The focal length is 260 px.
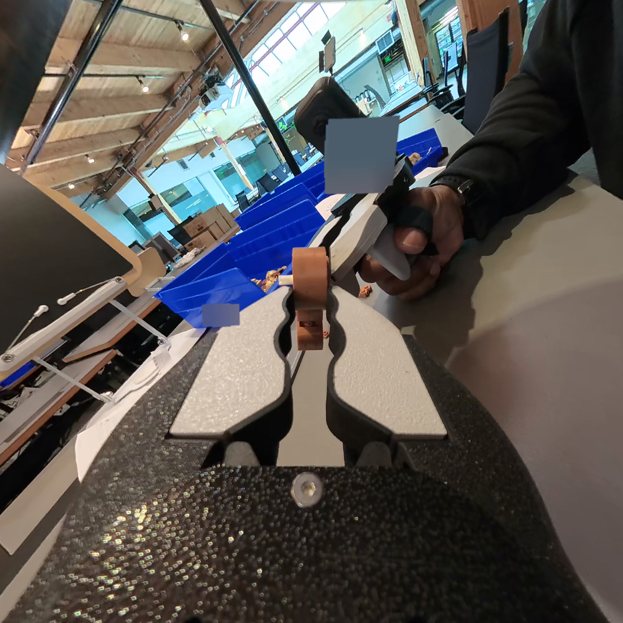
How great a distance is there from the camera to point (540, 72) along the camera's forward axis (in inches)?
10.44

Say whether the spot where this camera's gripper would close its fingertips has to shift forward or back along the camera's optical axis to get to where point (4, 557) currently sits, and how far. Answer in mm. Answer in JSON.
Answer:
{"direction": "forward", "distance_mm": 152}

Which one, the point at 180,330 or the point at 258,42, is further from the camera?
the point at 258,42

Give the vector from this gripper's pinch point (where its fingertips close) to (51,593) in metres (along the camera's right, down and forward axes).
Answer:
(-0.039, 0.054, -0.102)

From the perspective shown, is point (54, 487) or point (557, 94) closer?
point (557, 94)

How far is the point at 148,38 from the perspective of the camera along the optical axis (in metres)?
3.875

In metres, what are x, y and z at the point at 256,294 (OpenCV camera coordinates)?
(-0.074, -0.023, 0.353)

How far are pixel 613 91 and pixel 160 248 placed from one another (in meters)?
3.275

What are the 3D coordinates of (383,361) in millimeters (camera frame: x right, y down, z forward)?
(23, 16, 82)

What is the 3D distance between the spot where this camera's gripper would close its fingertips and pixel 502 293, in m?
0.177

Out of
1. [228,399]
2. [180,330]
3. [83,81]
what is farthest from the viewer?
[83,81]

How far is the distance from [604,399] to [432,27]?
22.012 ft

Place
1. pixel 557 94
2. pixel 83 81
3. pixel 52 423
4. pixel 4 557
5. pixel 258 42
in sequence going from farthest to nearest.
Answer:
pixel 258 42, pixel 83 81, pixel 52 423, pixel 4 557, pixel 557 94

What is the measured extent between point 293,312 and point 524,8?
2183mm

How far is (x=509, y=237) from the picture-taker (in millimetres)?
268

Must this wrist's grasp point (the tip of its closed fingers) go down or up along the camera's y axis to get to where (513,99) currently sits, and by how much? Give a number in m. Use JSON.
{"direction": "up", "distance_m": 0.221}

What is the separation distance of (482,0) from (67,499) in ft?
6.350

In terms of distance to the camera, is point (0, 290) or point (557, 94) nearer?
point (557, 94)

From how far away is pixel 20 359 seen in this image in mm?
385

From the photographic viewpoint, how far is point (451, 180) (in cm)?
27.2

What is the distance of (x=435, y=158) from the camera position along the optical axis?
74.7 centimetres

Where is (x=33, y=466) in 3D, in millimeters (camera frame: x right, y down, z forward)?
(-1311, 729, 1233)

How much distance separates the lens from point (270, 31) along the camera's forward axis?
4.620m

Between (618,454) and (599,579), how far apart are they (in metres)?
0.051

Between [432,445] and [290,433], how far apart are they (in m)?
0.182

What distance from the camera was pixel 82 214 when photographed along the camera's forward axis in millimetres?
515

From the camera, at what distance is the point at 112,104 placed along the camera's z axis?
441.6 cm
